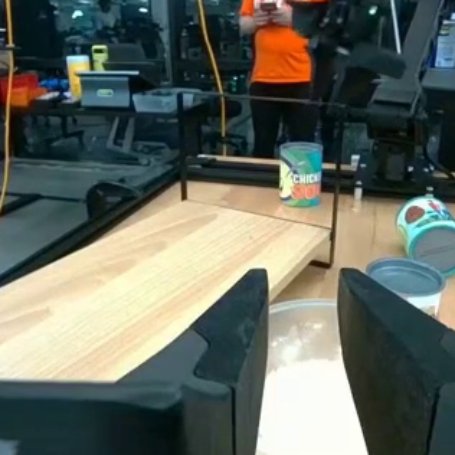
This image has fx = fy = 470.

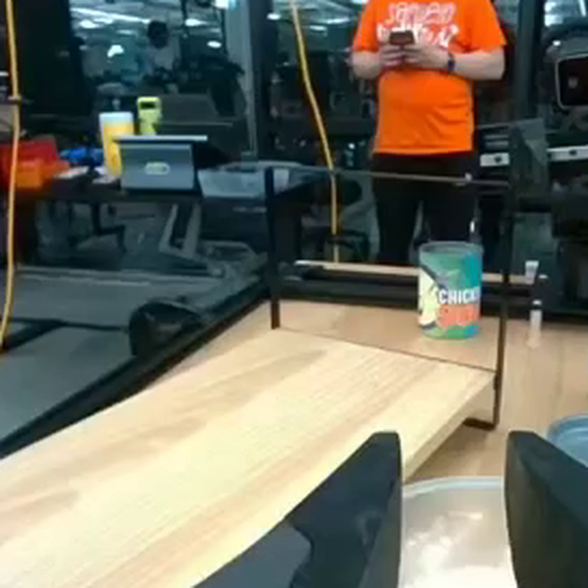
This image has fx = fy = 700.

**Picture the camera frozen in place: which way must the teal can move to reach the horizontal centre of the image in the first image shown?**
Left.

